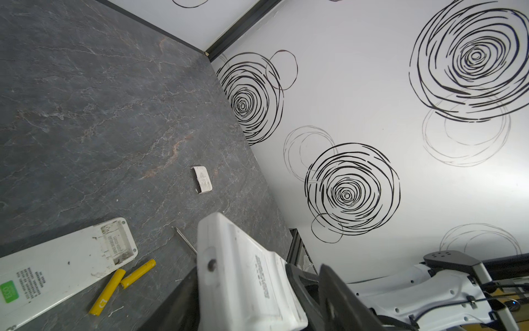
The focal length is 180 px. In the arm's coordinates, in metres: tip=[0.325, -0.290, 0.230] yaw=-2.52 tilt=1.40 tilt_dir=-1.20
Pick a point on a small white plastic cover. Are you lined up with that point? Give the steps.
Small white plastic cover: pixel (248, 299)
Going straight down, the gripper lands at: (70, 325)
Error right in the picture ~ -0.005 m (as if seen from straight overhead; perspective puts the point's pixel right of the landing spot)
Error up in the picture ~ -0.011 m (as if seen from straight overhead; perspective puts the point's pixel above the landing spot)
Picture right, in the arm's axes = (cos(yaw), sin(yaw)) = (cos(-2.52), sin(-2.52)) = (-0.813, -0.582)
Picture up, in the arm's axes = (-sin(yaw), cos(yaw)) = (0.582, -0.813)
Move = error right * picture right + error up * picture up = -0.005 * (-0.813, -0.582) + (-0.011) * (0.582, -0.813) = (-0.002, 0.012) m
Target = tip + move = (0.325, -0.290) + (-0.002, 0.012) = (0.323, -0.278) m
Distance to move = sqrt((-0.002)**2 + 0.012**2) = 0.012 m
Lined up (within 0.02 m)? 0.012 < 0.02, so yes
